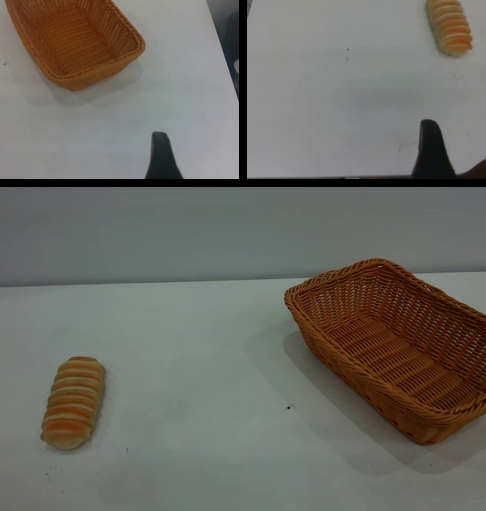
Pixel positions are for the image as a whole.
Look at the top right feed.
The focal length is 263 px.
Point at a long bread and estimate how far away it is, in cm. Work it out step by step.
Pixel: (449, 22)
Edge pixels: (431, 28), (465, 16)
Apparent span = sqrt((465 - 431)**2 + (28 - 16)**2) = 36 px
True span ~ 6.6 cm
Distance = focal length * true span / apparent span = 263 * 6.6 / 36 = 48.2 cm
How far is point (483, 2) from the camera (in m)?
0.548
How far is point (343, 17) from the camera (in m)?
0.539
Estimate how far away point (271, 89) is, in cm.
46.9
